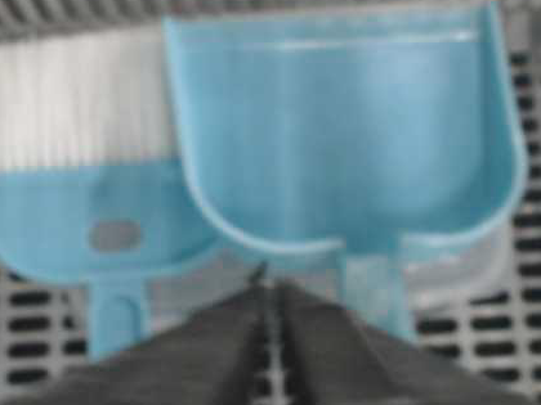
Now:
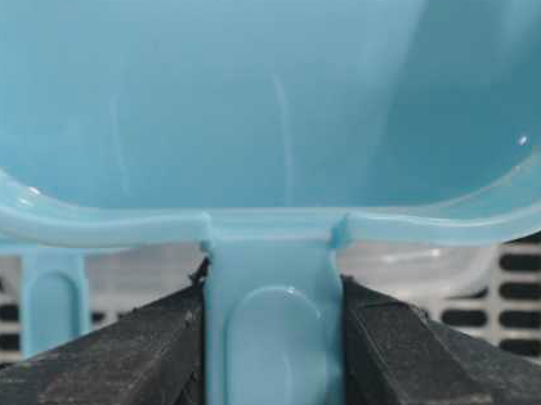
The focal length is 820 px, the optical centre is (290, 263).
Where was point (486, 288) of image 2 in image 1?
[505, 293]
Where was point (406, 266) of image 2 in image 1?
[431, 273]
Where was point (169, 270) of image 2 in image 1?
[218, 290]
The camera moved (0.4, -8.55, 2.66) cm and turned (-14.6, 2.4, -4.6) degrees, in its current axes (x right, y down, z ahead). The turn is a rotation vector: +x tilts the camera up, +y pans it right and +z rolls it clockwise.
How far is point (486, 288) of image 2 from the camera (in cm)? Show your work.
Match in image 1: (505, 293)
Lens distortion: small
Corrected for the turn = (505, 293) rotated by (14.6, -2.4, 4.6) degrees = (478, 98)
Shift in y = 98 − 288 = -190 px
Pixels from centre = 98 − 263 = -165 px
Depth = (focal length × move down − pixels from centre × move ahead) / shift = (820 × (-8.55) − (-165) × 2.66) / (-190) = (-7011 − (-438.9)) / (-190) = -6572.1 / (-190) = 34.6 cm
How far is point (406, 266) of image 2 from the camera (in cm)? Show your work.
Match in image 1: (431, 273)
Lens distortion: small
Corrected for the turn = (431, 273) rotated by (14.6, -2.4, 4.6) degrees = (406, 71)
Shift in y = 71 − 266 = -195 px
Pixels from centre = 71 − 263 = -192 px
Depth = (focal length × move down − pixels from centre × move ahead) / shift = (820 × (-8.55) − (-192) × 2.66) / (-195) = (-7011 − (-510.72)) / (-195) = -6500.28 / (-195) = 33.3 cm
